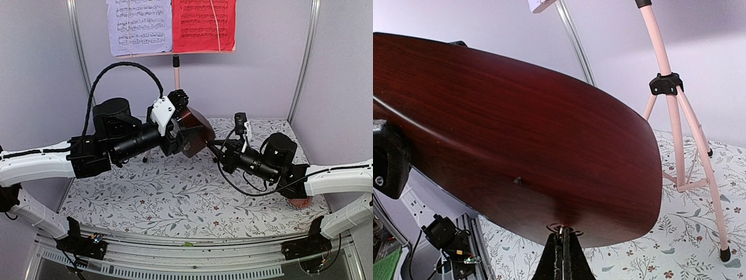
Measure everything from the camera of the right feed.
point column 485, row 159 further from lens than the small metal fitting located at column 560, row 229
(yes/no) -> No
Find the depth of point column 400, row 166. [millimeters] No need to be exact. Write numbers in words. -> Seventy-seven millimetres
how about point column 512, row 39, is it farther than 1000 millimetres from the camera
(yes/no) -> No
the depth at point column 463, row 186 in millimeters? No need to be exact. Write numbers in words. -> Eighty-eight millimetres
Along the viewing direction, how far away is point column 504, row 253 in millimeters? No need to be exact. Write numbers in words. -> Four hundred forty millimetres
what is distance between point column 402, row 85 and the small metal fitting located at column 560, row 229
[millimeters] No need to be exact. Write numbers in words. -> One hundred three millimetres
